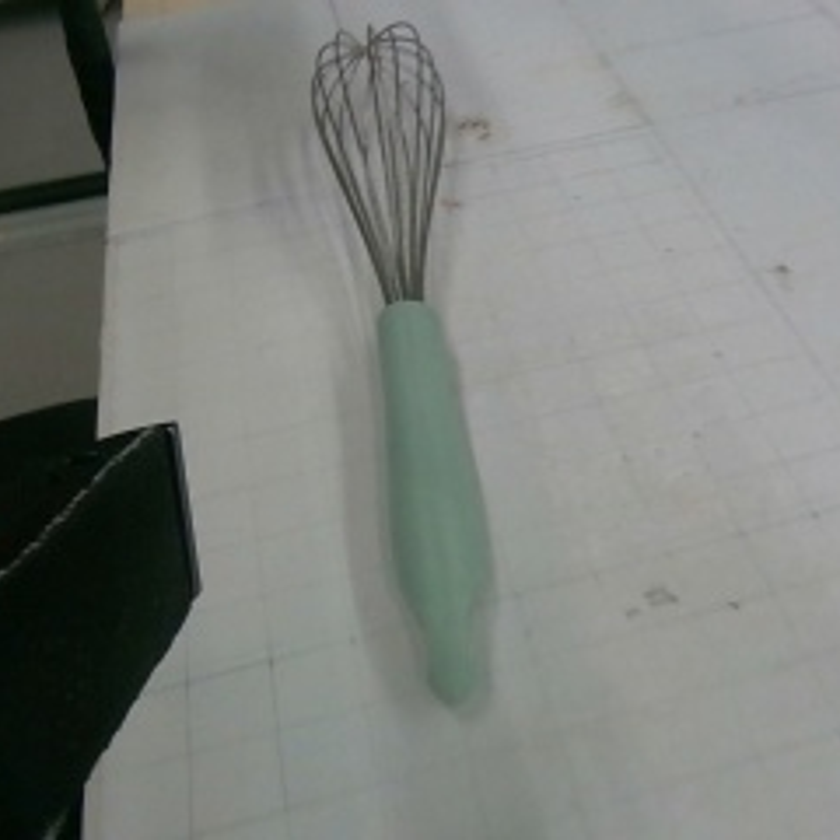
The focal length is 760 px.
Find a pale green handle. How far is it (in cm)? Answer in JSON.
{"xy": [439, 519], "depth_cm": 21.5}
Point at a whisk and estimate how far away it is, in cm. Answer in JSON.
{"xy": [376, 82], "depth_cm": 38.4}
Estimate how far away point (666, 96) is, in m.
0.364
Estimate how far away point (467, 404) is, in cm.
26.2
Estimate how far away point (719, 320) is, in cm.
27.9
